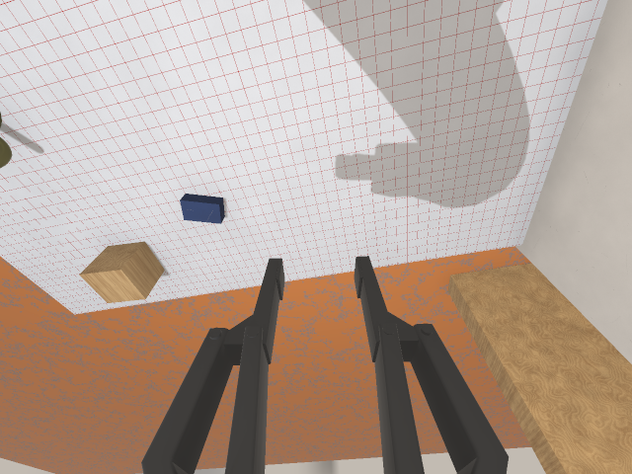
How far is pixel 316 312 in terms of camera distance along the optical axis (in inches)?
60.43

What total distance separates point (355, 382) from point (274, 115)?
7.485 feet

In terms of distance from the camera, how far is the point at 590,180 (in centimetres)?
25.5

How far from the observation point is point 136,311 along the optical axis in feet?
4.975

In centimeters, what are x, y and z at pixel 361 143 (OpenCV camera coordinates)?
(5.0, -10.2, 28.3)

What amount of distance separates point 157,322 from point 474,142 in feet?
6.050

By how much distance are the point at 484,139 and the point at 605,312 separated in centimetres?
21.6

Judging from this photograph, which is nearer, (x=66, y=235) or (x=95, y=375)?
(x=66, y=235)

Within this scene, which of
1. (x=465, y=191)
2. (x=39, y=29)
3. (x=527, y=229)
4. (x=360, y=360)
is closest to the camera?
(x=39, y=29)

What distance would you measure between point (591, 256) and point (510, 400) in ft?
3.331

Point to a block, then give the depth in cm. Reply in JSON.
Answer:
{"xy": [202, 208], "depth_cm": 31.1}

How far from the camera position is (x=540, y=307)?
43.79 inches

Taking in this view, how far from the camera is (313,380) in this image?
206.9 cm

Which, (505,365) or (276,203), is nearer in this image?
(276,203)

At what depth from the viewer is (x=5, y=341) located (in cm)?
169.4

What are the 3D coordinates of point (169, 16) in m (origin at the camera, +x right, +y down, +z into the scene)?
(-0.124, -0.186, 0.218)

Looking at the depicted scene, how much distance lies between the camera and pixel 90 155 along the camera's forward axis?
0.947 ft

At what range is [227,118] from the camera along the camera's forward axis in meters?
0.267
